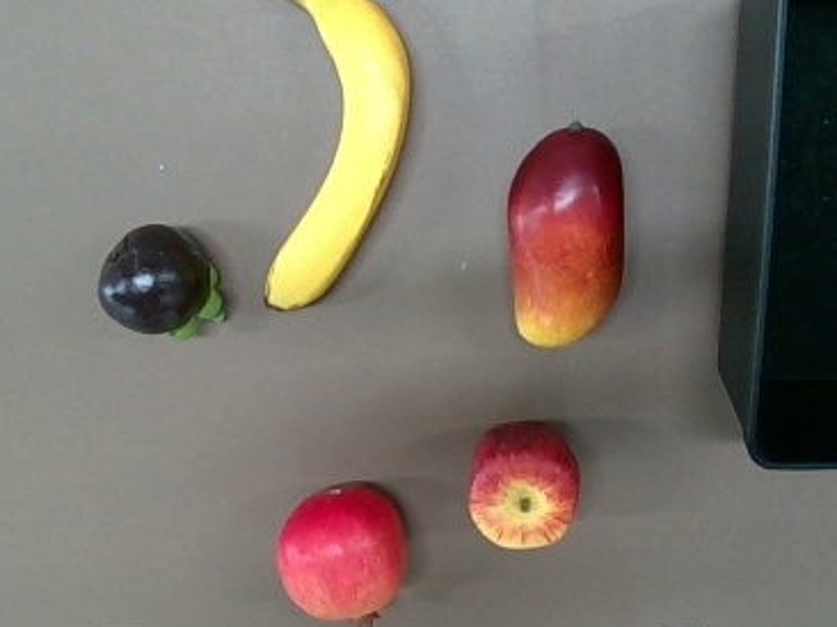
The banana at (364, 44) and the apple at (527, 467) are 9.6 in apart.
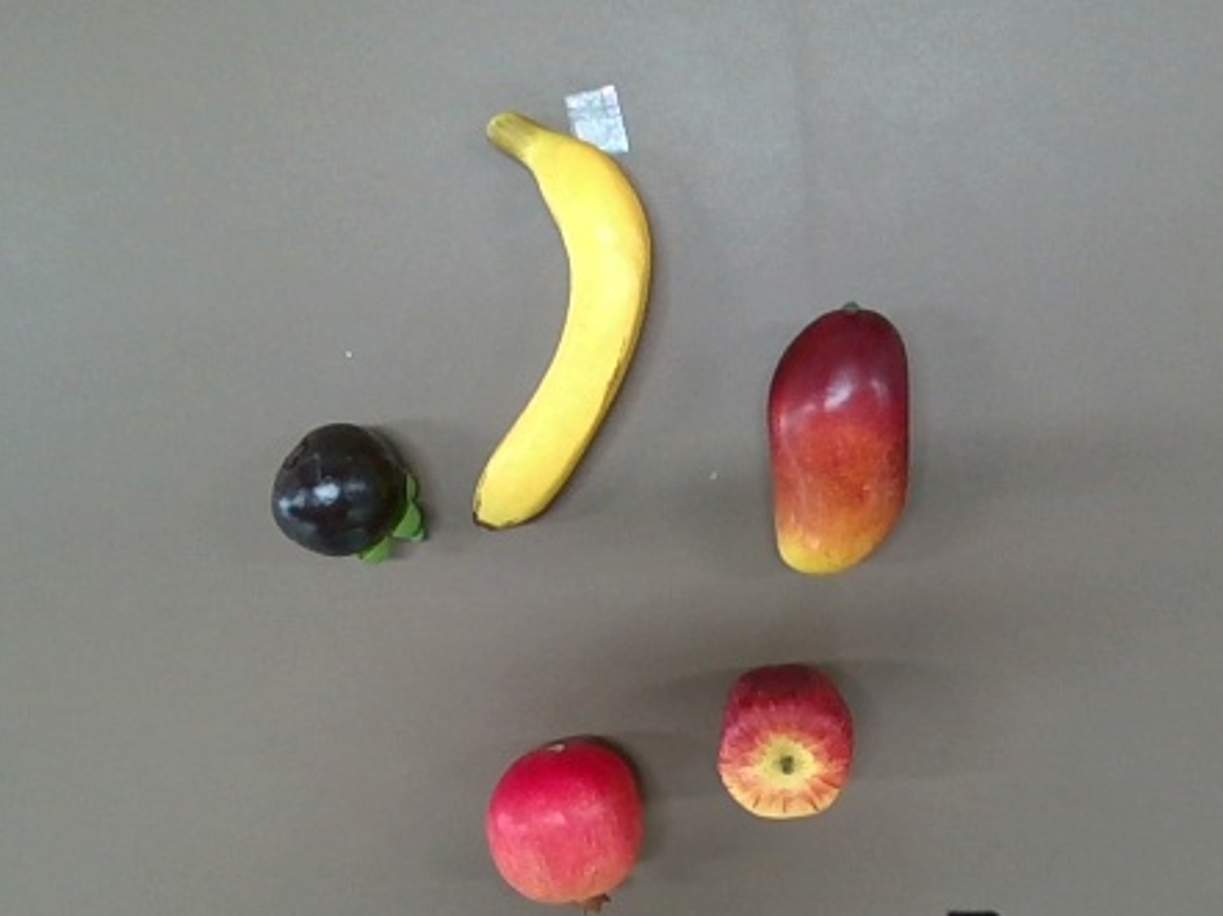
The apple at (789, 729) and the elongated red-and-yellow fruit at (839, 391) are 6.1 in apart.
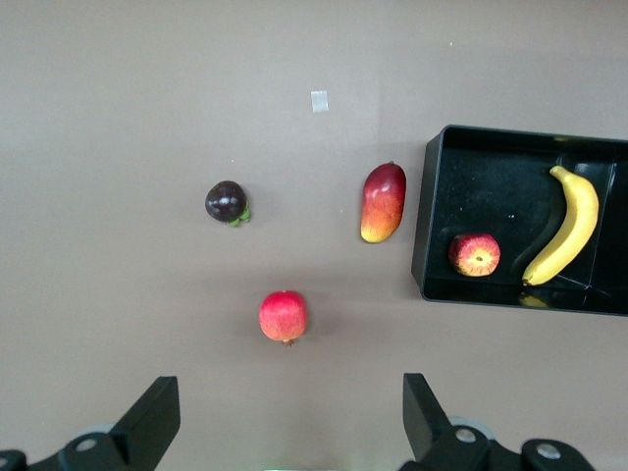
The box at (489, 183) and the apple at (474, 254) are 5.0 in apart.
